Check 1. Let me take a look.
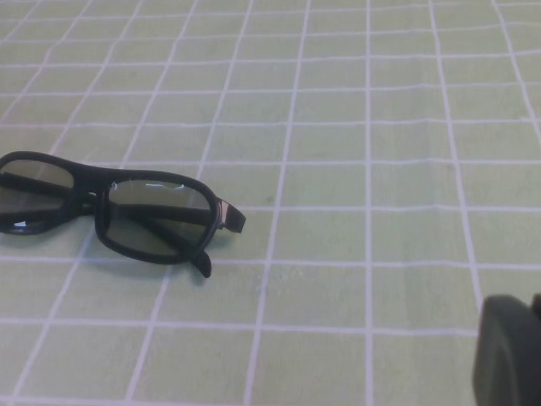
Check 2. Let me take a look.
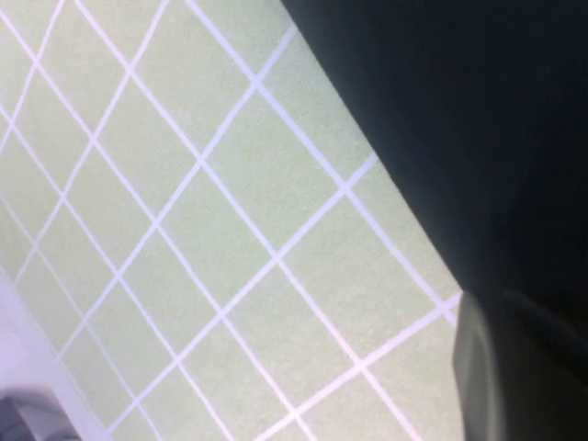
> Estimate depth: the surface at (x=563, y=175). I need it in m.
0.145 m
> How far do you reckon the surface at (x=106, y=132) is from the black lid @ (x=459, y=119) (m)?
0.152 m
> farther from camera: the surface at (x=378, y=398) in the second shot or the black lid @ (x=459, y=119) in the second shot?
the surface at (x=378, y=398) in the second shot
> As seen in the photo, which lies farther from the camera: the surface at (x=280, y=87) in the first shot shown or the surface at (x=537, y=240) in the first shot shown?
the surface at (x=280, y=87) in the first shot shown
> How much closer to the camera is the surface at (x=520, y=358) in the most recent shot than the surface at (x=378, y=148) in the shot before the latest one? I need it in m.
0.298 m
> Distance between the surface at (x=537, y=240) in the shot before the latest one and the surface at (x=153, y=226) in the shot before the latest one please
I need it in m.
0.194 m
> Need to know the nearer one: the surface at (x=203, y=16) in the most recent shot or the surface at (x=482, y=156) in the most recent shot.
the surface at (x=482, y=156) in the most recent shot
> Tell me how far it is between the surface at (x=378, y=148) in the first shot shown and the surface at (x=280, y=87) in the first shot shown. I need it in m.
0.095 m
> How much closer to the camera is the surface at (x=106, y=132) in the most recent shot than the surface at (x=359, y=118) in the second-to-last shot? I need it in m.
0.171 m
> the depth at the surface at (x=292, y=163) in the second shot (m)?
0.189 m
